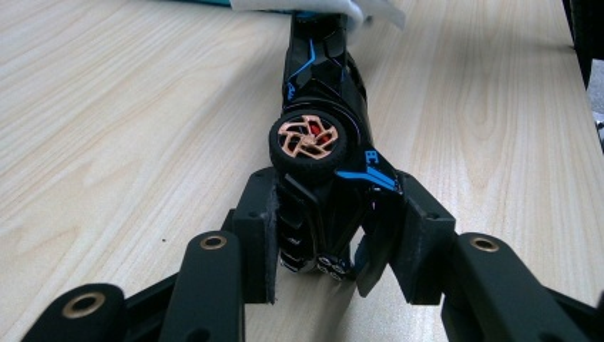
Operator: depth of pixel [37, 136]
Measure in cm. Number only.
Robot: 16.6
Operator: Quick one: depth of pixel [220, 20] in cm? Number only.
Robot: 24.5
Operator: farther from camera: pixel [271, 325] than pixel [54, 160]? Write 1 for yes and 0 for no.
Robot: 0
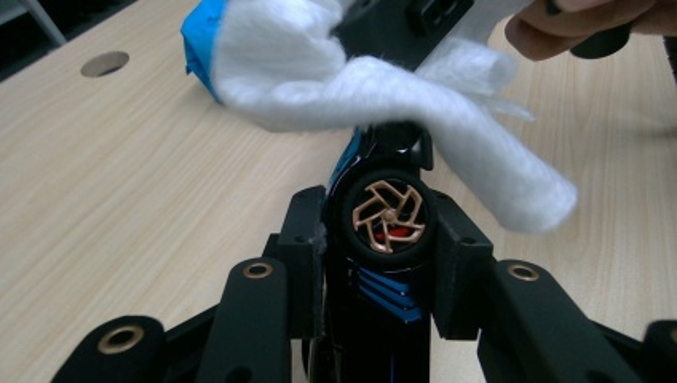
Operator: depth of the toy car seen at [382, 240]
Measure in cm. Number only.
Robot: 8.8
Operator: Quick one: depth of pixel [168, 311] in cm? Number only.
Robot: 19.3
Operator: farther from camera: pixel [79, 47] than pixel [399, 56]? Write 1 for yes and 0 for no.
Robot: 1
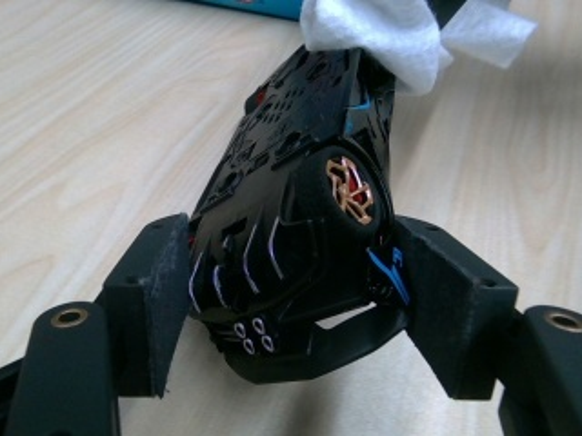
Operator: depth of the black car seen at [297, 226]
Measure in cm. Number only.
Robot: 7.8
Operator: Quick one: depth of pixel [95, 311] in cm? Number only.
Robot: 6.4
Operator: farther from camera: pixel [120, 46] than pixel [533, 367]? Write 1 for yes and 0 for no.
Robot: 1
